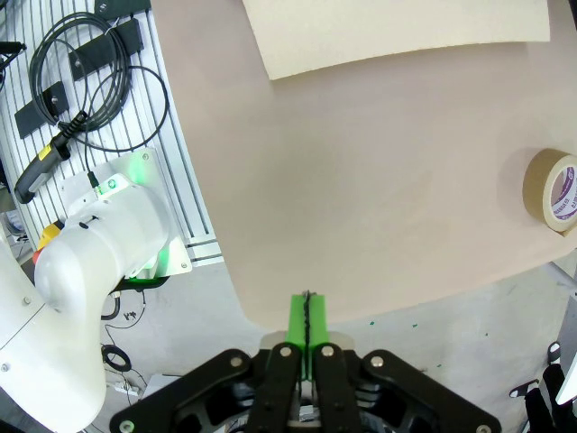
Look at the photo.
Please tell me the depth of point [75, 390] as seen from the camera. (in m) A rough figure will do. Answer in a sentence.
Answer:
Point [75, 390] appears at a camera distance of 0.25 m.
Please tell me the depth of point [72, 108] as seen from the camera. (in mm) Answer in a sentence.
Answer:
The distance from the camera to point [72, 108] is 479 mm.
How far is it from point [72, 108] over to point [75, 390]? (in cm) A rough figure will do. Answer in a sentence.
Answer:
The segment joining point [72, 108] and point [75, 390] has a length of 49 cm.
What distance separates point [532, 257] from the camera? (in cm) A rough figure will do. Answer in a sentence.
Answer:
Seen from the camera, point [532, 257] lies at a depth of 41 cm.
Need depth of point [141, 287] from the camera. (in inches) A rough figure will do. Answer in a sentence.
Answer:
In camera coordinates, point [141, 287] has a depth of 23 in.
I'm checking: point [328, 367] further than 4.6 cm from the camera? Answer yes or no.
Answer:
Yes.
